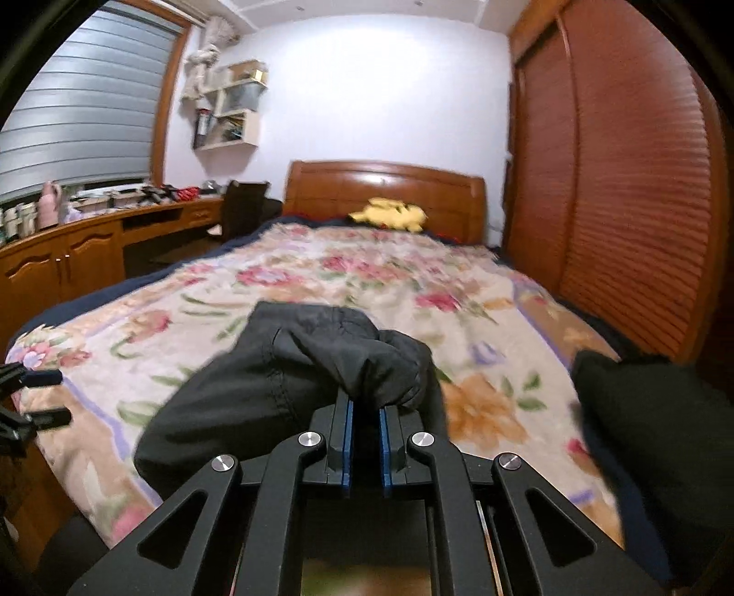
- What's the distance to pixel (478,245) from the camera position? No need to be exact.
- 185 cm.
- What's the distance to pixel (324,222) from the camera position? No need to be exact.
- 169 cm.
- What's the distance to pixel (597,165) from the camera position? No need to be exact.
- 66 cm.
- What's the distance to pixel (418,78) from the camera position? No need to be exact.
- 165 cm.
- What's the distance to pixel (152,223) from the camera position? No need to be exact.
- 124 cm.
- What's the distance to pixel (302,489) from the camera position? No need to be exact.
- 6 cm.
